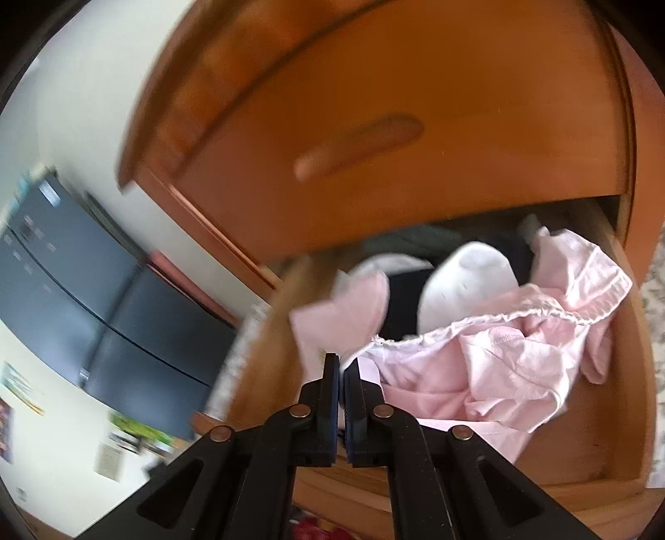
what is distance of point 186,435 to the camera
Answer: The estimated depth of point 186,435 from the camera is 1222 mm.
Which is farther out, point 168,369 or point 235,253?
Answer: Depth comparison of point 168,369 and point 235,253: the farther is point 168,369.
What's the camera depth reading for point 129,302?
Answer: The camera is separated from point 129,302 by 1077 mm.
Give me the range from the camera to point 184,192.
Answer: Measured from the camera, point 184,192 is 228 mm away.
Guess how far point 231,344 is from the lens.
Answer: In this image, the depth of point 231,344 is roughly 1623 mm.
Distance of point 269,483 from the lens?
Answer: Point 269,483 lies at roughly 46 mm from the camera.
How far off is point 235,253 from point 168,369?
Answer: The distance of point 168,369 from point 235,253 is about 1369 mm.
